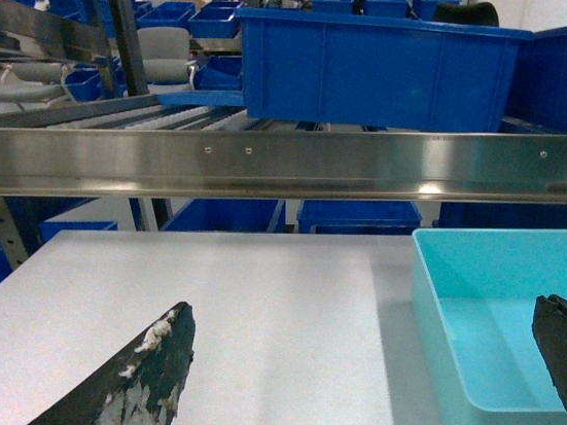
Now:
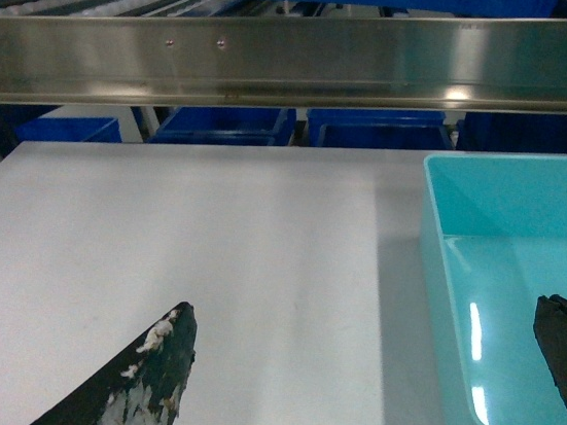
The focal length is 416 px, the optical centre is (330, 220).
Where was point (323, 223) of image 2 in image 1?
[329, 292]
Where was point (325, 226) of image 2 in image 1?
[331, 294]
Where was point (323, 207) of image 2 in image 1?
[328, 279]
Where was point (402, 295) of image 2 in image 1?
[402, 346]
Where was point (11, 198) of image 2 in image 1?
[53, 274]
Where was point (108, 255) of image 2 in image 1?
[143, 319]
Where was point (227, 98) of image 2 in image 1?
[250, 191]
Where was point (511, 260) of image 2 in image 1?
[490, 317]
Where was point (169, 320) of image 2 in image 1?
on the gripper
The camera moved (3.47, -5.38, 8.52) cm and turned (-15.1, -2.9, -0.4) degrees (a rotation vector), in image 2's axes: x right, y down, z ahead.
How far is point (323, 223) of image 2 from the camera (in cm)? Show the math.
In image 1: (329, 292)
Lens distortion: small
Without the rotation = (329, 292) rotated by (15.1, 2.9, 0.4) degrees = (350, 182)
Disparity in y = 182 - 223 = -41 px
Pixels from centre = 182 - 220 = -38 px
Depth = (focal length * move down - pixels from centre * move ahead) / disparity = (416 * (-5.38) - (-38) * 8.52) / (-41) = (-2238.08 - (-323.76)) / (-41) = -1914.32 / (-41) = 46.7 cm
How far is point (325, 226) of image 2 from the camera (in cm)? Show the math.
In image 1: (331, 294)
Lens distortion: small
Without the rotation = (331, 294) rotated by (15.1, 2.9, 0.4) degrees = (352, 184)
Disparity in y = 184 - 226 = -42 px
Pixels from centre = 184 - 220 = -36 px
Depth = (focal length * move down - pixels from centre * move ahead) / disparity = (416 * (-5.38) - (-36) * 8.52) / (-42) = (-2238.08 - (-306.72)) / (-42) = -1931.36 / (-42) = 46.0 cm
